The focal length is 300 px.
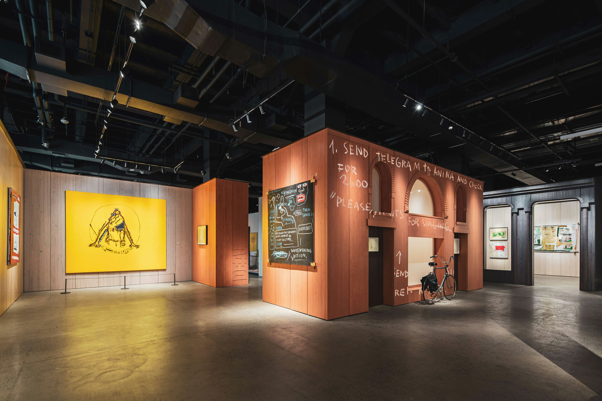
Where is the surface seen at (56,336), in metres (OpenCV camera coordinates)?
(-3.89, 2.17, 4.75)

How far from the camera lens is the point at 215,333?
4.87m

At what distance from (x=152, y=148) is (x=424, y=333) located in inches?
471

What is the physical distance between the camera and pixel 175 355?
3.93 m

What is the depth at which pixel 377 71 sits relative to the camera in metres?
6.67

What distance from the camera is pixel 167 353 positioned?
13.2ft

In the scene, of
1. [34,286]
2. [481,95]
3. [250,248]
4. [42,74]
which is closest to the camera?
[42,74]

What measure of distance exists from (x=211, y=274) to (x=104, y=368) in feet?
22.1

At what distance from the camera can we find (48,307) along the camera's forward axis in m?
6.79

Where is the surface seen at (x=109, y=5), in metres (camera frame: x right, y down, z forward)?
(-3.40, -3.45, 5.29)

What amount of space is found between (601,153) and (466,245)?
8368 millimetres

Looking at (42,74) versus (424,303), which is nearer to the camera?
(42,74)

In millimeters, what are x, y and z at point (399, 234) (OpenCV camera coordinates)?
(2384, 812, 7207)

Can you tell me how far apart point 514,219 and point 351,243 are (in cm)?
924

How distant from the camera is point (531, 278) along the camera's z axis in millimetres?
11102

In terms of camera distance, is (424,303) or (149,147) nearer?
(424,303)

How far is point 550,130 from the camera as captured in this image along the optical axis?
9.38 meters

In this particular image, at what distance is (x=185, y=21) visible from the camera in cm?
387

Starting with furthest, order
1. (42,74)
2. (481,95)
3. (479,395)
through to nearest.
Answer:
1. (481,95)
2. (42,74)
3. (479,395)

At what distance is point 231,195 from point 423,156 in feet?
27.6

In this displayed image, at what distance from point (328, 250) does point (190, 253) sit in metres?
7.96

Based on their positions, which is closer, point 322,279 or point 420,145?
point 322,279

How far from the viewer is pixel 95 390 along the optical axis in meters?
3.01
